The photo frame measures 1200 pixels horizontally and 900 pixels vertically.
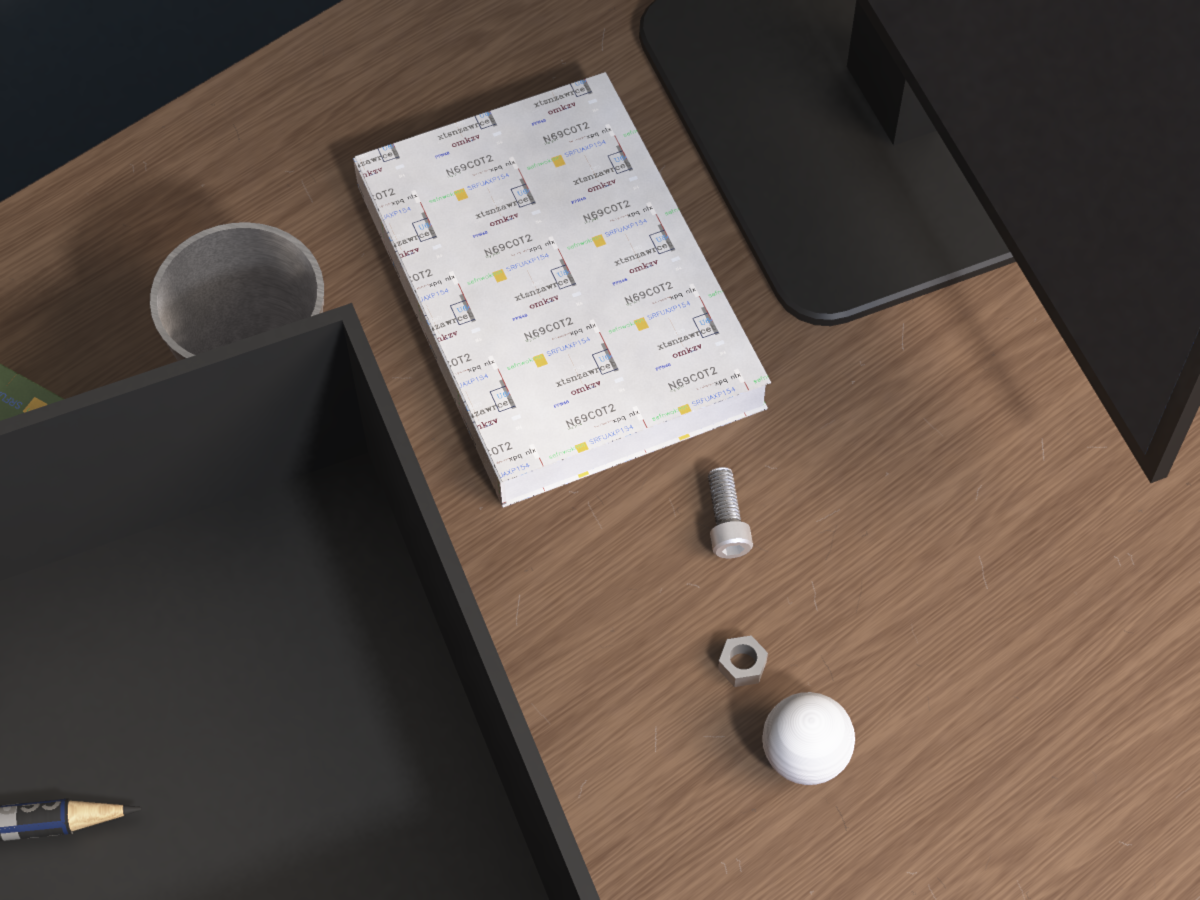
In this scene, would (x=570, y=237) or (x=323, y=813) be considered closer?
(x=323, y=813)

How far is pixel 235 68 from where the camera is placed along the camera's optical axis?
46.11 inches

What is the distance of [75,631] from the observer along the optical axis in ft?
3.319

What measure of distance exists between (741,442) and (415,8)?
0.313 m

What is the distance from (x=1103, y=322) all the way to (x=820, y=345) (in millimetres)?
180

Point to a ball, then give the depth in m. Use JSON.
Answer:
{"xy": [808, 738], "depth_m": 0.947}

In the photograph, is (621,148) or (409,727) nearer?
(409,727)

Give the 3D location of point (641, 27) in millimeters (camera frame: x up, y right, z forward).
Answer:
(222, 22, 1172)

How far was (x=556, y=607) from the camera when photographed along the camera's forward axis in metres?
1.020

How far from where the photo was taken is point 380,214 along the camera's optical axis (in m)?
1.096

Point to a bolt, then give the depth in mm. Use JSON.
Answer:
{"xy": [727, 517], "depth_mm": 1026}

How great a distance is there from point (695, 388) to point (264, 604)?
22.3 cm

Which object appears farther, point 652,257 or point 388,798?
point 652,257

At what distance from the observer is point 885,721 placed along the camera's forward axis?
3.254 feet

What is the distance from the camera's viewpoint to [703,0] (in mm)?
1179

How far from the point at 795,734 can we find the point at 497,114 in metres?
0.365

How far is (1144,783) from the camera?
97.7 cm

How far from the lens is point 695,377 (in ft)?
3.442

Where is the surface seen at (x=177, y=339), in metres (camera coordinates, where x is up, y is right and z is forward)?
(0.051, -0.195, 1.028)
